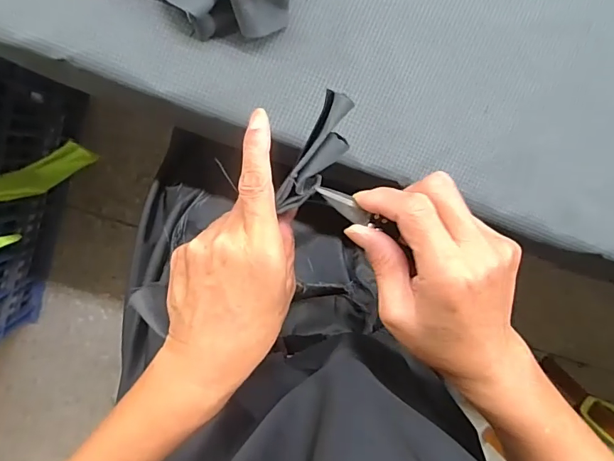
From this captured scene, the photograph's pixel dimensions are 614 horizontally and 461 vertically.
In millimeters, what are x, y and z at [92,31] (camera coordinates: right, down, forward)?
(-159, -147, 330)

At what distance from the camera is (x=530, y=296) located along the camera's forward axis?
1322mm

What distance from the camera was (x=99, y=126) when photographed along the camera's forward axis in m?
1.12

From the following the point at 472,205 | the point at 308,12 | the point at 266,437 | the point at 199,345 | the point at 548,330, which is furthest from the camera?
the point at 548,330

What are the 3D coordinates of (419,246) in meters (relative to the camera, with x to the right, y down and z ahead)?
(0.054, 0.008, 0.214)

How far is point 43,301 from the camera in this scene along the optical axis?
118.8 centimetres

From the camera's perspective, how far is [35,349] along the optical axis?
4.011 feet

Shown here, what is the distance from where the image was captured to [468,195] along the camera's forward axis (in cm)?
37.2

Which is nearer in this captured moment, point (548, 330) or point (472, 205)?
point (472, 205)

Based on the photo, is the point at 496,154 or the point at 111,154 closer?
the point at 496,154

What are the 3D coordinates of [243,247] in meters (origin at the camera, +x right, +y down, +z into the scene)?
(-0.034, 0.009, 0.235)

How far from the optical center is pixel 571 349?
4.404ft

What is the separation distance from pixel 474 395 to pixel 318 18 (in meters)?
0.28

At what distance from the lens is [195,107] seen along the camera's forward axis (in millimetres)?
343

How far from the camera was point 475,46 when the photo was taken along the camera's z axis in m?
0.36

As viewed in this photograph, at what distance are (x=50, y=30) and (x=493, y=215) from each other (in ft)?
1.23

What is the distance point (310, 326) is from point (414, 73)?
9.07 inches

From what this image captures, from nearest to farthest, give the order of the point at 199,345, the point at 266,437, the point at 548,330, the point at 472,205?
the point at 266,437 < the point at 199,345 < the point at 472,205 < the point at 548,330

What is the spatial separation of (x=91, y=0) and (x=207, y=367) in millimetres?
277

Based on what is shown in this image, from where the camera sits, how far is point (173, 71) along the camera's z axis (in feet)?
1.11

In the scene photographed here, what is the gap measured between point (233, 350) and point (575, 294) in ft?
4.34

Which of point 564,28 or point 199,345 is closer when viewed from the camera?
point 199,345

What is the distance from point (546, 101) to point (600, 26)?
7.1 centimetres
